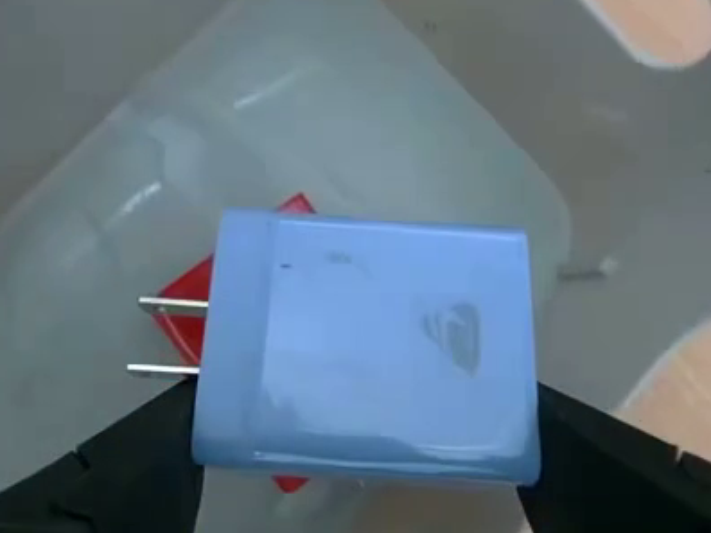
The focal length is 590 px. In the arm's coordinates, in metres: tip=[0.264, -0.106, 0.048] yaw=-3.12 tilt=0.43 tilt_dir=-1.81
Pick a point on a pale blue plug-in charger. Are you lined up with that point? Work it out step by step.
Pale blue plug-in charger: pixel (363, 347)
Spot straight below the gripper: (353, 401)
Offset right in the image ~ -0.002 m
Offset up in the image ~ 0.011 m
Image right, in the arm's axes = (cos(yaw), sin(yaw)) = (cos(-3.12), sin(-3.12)) = (-1.000, -0.022)
Image up, in the arm's axes = (-sin(yaw), cos(yaw)) = (0.022, -1.000)
Move = offset right * image right + offset up * image up = -0.002 * (-1.000, -0.022) + 0.011 * (0.022, -1.000) = (0.002, -0.011) m
Goal = tip + move = (0.264, -0.106) + (0.002, -0.011) = (0.266, -0.117) m
Length of the move = sqrt(0.002**2 + (-0.011)**2) = 0.011 m
Lined up (within 0.02 m)? 0.011 < 0.02, so yes
